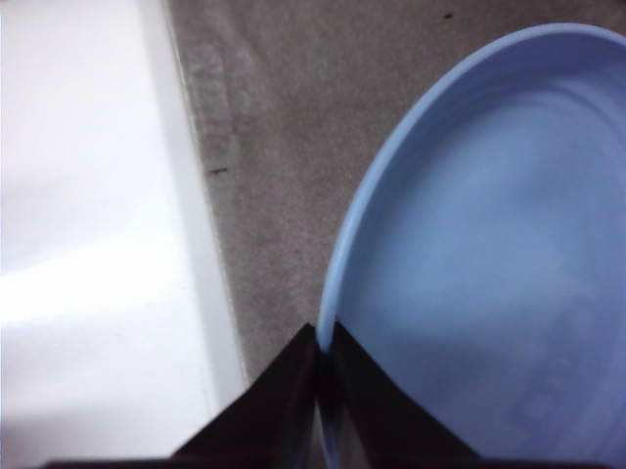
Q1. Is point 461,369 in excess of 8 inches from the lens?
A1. no

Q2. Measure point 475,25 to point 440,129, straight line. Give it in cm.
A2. 16.5 centimetres or so.

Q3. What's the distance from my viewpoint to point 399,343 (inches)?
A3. 5.3 inches or so.

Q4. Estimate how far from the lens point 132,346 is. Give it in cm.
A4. The depth is 20.1 centimetres.

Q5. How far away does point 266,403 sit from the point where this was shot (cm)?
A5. I'd say 8.1 centimetres.

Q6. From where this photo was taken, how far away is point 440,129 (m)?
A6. Close to 0.123 metres.

